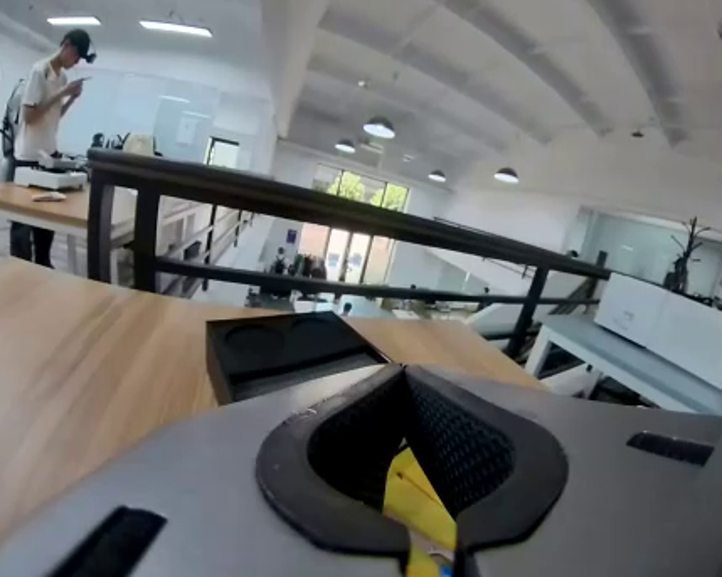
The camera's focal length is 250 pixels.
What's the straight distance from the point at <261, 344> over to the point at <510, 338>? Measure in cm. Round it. 121 cm
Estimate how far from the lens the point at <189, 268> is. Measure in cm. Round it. 56 cm
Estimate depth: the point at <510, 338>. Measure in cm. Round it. 115 cm
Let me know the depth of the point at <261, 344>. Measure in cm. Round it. 31 cm
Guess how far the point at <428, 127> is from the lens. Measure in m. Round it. 5.41 m
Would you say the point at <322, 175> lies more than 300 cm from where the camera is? yes
